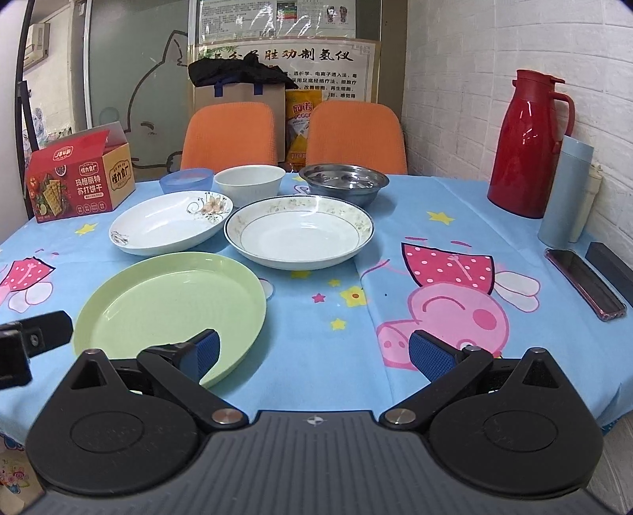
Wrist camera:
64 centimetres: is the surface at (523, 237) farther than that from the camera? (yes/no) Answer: no
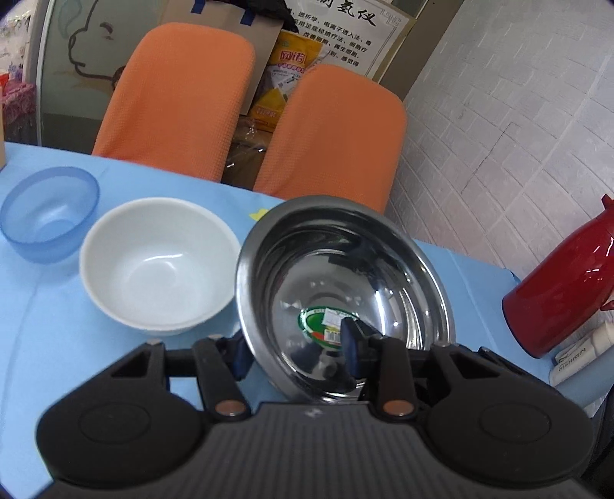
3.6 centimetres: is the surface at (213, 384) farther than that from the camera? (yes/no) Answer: yes
